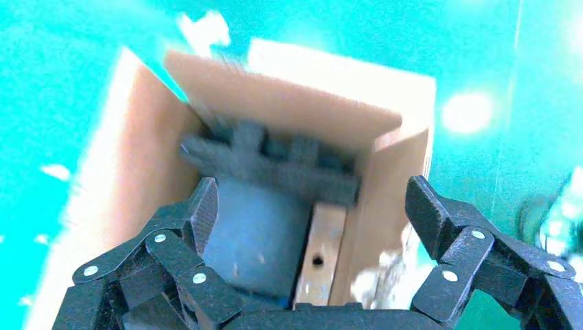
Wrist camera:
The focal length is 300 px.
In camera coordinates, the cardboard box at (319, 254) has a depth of 0.459 metres.
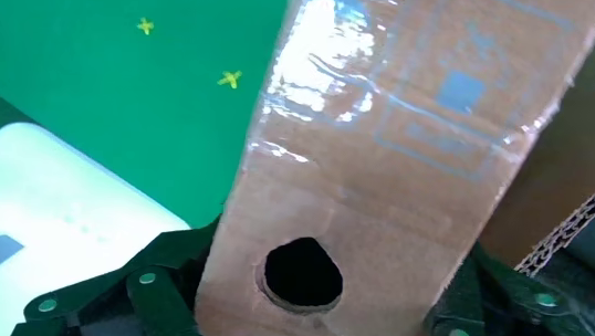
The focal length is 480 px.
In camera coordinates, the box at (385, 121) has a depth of 0.093 metres.
